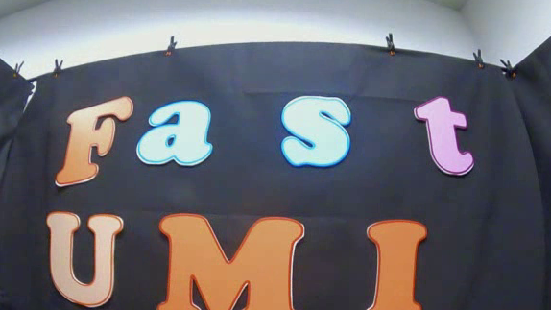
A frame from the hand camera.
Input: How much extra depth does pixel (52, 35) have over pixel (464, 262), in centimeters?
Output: 64.7
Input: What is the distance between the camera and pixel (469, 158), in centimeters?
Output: 77.9
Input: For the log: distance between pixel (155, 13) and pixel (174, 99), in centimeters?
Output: 76.4
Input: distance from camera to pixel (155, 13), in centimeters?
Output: 132.2
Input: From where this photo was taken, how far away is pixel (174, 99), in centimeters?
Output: 94.2
